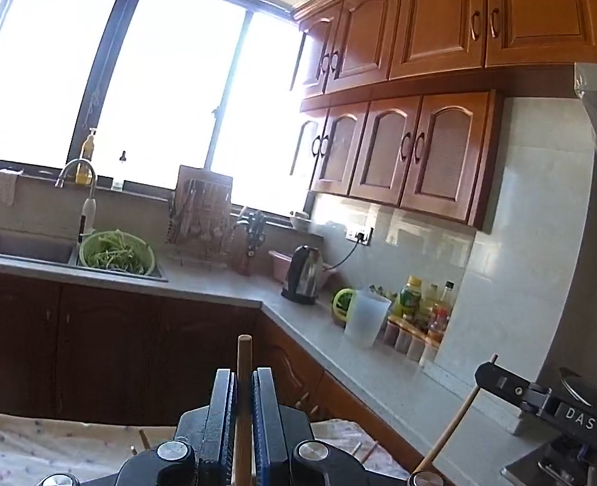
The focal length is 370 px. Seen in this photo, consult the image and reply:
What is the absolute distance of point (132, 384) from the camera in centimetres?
118.5

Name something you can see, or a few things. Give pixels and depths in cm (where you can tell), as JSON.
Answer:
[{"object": "sink", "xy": [21, 247]}, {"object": "kettle", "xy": [303, 284], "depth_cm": 149.9}, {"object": "green colander", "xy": [118, 253], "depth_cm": 132.6}]

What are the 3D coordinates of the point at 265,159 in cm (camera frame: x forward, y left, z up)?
(206.6, 17.7, 46.9)

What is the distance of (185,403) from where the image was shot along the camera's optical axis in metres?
1.301

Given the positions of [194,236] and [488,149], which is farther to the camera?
[194,236]

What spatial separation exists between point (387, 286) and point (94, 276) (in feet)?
3.805

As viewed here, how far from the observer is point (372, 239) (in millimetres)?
1750

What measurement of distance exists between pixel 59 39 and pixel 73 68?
0.196 meters

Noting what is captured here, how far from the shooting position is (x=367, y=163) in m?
1.435

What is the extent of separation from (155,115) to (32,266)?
3.504 feet

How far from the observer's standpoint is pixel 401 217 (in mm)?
1609

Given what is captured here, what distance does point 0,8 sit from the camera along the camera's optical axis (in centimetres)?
117.8

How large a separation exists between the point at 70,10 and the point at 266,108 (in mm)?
1231

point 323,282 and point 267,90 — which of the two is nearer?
point 323,282

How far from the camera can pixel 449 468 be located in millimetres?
578

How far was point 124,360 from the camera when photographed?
1.157 m

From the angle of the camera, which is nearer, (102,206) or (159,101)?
(102,206)

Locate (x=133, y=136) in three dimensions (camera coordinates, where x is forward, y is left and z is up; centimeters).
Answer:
(168.8, 80.0, 55.1)
